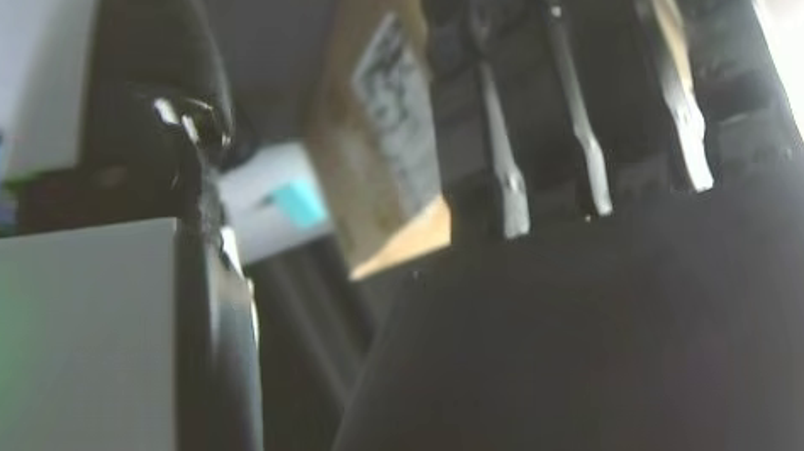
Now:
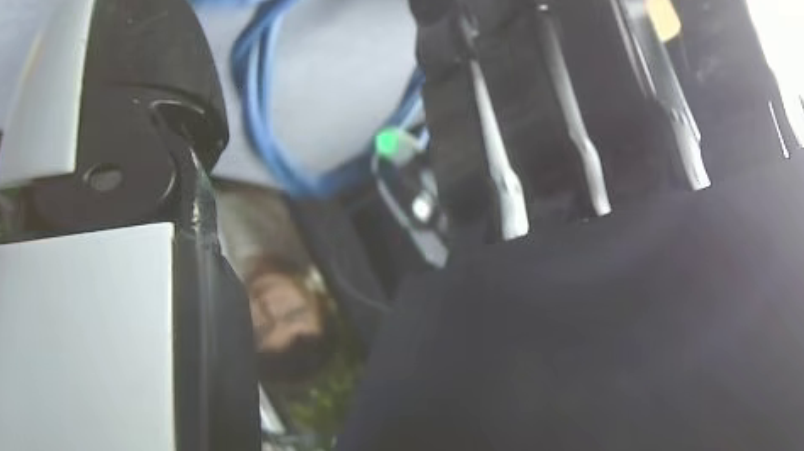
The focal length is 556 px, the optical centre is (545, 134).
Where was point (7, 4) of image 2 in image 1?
out of view
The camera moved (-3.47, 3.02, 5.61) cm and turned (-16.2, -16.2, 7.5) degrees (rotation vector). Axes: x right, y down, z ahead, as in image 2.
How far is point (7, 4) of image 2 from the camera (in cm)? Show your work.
Match in image 1: out of view, so can't triangulate
Depth by eye ≈ 23.8 cm
